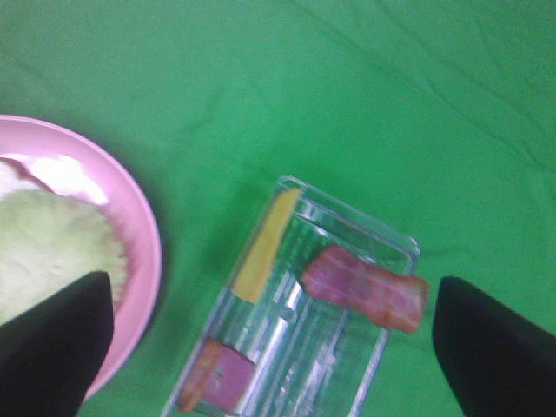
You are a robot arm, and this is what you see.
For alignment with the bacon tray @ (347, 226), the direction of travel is right.
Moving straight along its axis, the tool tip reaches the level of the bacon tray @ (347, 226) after 23 cm.
